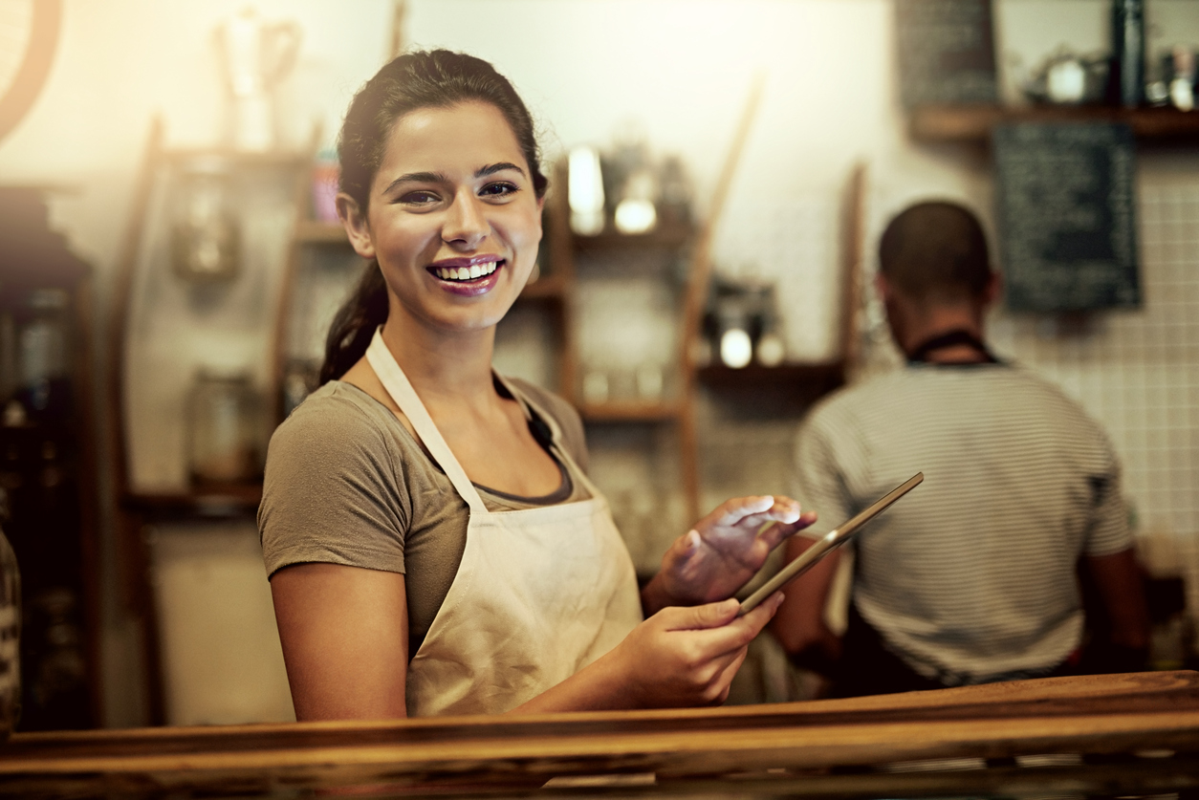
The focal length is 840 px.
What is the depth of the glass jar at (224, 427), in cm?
272.9
